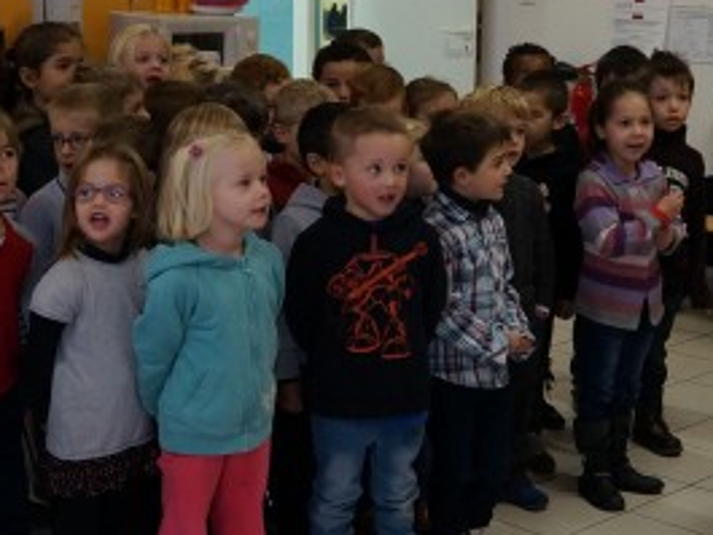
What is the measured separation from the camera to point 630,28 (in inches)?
278

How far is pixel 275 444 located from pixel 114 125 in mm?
883

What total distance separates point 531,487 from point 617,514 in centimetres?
26

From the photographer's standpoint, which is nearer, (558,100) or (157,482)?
(157,482)

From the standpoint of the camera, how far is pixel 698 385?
18.1 feet

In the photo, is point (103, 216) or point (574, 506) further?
point (574, 506)

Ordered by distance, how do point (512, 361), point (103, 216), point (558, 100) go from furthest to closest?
point (558, 100)
point (512, 361)
point (103, 216)

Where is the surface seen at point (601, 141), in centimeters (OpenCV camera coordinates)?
(69, -36, 426)

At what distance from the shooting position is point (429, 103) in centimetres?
421

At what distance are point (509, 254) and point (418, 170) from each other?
36 cm

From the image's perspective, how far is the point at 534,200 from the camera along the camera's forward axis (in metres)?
3.93

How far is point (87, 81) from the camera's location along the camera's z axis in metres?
3.98

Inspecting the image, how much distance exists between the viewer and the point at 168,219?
10.0 feet

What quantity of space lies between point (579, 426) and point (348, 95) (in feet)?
3.99

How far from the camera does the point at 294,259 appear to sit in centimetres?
332

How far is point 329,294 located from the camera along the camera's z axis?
3.27 m

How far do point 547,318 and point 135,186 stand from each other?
4.74 feet

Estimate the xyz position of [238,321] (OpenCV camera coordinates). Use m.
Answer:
(-0.24, 0.11, 3.05)

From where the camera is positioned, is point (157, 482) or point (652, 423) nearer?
point (157, 482)

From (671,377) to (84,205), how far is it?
316 centimetres

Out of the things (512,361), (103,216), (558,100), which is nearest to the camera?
(103,216)

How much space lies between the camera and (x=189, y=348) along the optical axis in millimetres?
3032

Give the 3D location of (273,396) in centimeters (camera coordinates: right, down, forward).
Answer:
(-18, 28, 318)
